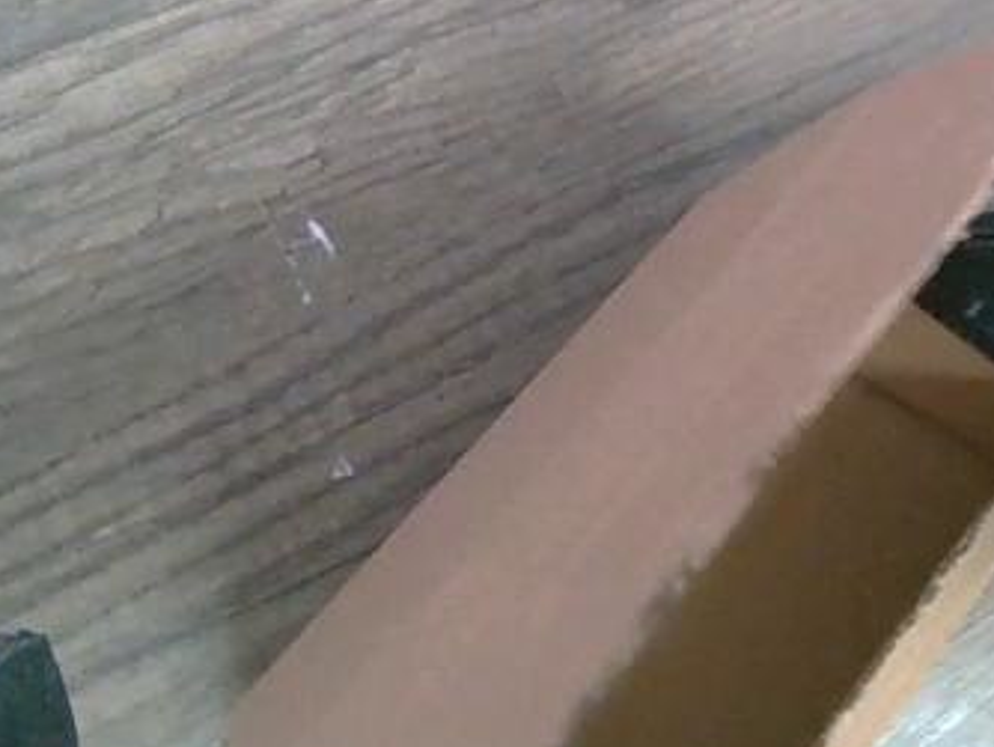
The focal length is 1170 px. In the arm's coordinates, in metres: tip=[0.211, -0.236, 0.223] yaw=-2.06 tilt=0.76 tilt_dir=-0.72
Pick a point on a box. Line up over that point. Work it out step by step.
Box: at (781, 528)
Spot straight below the gripper: (429, 658)
Error right in the picture ≈ 0.089 m
Error up in the picture ≈ 0.031 m
Picture right, in the arm's axes = (cos(yaw), sin(yaw)) = (cos(-2.06), sin(-2.06)) = (-0.470, -0.883)
Picture up, in the arm's axes = (-sin(yaw), cos(yaw)) = (0.883, -0.470)
Move = error right × picture right + error up × picture up = 0.089 × (-0.470, -0.883) + 0.031 × (0.883, -0.470) = (-0.014, -0.093) m
Target = tip + move = (0.211, -0.236) + (-0.014, -0.093) = (0.197, -0.329) m
Length of the move = √((-0.014)² + (-0.093)²) = 0.094 m
Lined up already (within 0.02 m)? 0.094 ≥ 0.02, so no
